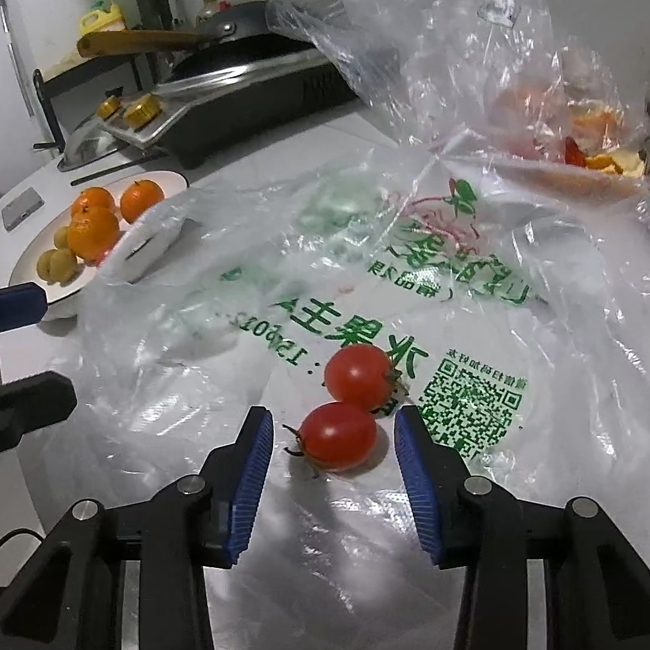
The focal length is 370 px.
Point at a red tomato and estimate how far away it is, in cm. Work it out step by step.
Pixel: (359, 374)
Edges: (328, 363), (395, 387)
Size in pixels = √((395 − 328)² + (387 − 363)²) = 71 px
Real size ≈ 2.9 cm
Distance from the camera = focal length × real size ÷ size in pixels = 370 × 2.9 ÷ 71 = 15.1 cm
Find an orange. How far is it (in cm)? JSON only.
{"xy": [139, 195], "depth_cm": 25.4}
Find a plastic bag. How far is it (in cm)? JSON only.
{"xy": [589, 333], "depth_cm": 13.7}
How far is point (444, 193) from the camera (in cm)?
20.1
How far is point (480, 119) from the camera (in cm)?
24.1
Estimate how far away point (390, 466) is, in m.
0.14
